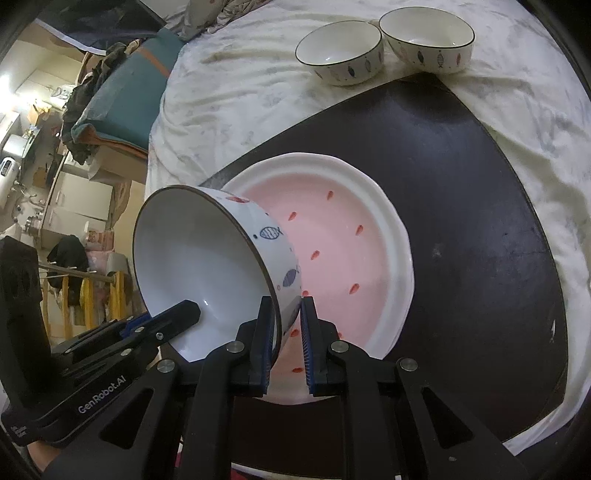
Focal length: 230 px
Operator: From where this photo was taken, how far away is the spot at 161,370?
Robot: 6.1cm from the camera.
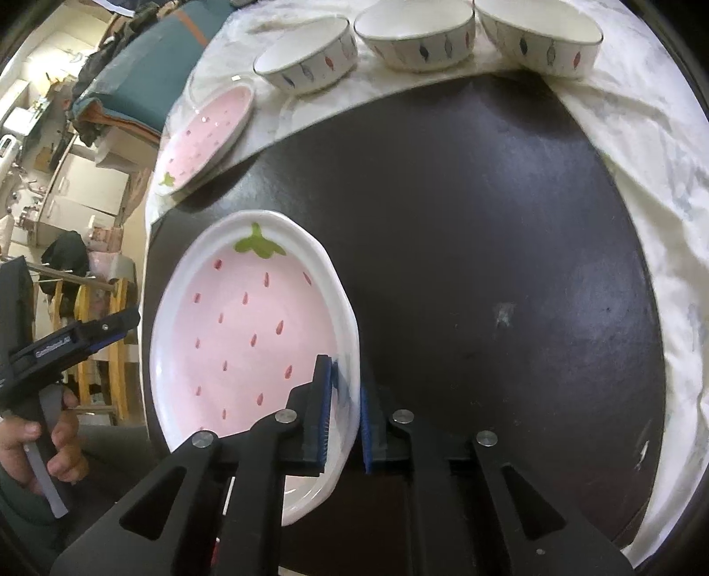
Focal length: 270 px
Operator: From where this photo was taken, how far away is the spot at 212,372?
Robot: 17.9cm from the camera.
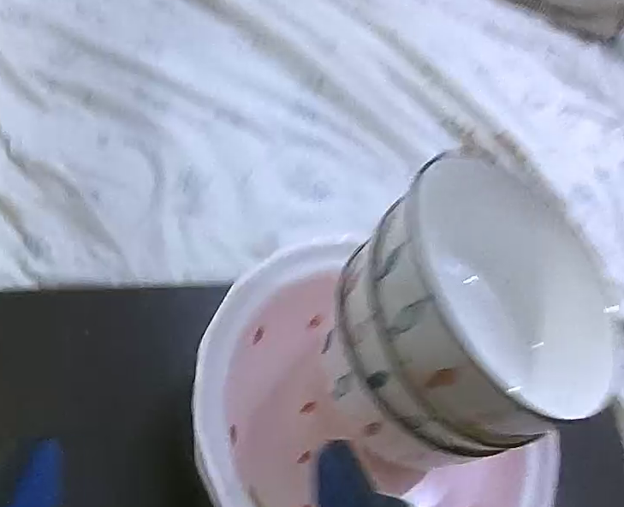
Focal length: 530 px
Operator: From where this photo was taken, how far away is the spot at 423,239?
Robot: 16.8cm from the camera.
